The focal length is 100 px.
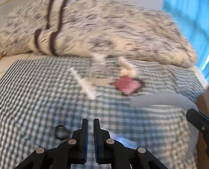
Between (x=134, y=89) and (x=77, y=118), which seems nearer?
(x=77, y=118)

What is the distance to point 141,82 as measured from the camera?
355 mm

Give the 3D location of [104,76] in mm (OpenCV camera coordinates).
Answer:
(2, -28, 362)

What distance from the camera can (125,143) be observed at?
0.20 meters

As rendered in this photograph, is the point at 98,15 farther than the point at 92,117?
Yes

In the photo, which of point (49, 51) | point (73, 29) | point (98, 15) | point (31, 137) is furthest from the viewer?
point (98, 15)

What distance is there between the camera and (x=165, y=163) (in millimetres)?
168

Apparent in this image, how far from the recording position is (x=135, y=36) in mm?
433

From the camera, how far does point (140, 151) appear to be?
63 mm

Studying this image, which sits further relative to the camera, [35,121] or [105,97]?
[105,97]

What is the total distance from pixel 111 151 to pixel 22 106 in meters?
0.31

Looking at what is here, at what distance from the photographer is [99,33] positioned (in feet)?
1.46

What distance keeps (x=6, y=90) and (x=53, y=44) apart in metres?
0.28

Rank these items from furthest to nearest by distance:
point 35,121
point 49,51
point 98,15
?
point 98,15
point 49,51
point 35,121

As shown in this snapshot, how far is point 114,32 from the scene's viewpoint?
0.45 metres

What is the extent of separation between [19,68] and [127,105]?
0.48 meters

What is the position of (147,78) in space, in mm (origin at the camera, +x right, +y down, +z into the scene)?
(167, -25, 372)

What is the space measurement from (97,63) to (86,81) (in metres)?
0.08

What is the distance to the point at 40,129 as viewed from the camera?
206 mm

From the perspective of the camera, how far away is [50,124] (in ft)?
0.72

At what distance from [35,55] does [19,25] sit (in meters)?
0.30

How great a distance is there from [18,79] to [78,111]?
303 mm

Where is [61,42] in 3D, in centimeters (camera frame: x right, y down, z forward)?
(-17.8, -18.7, 38.9)
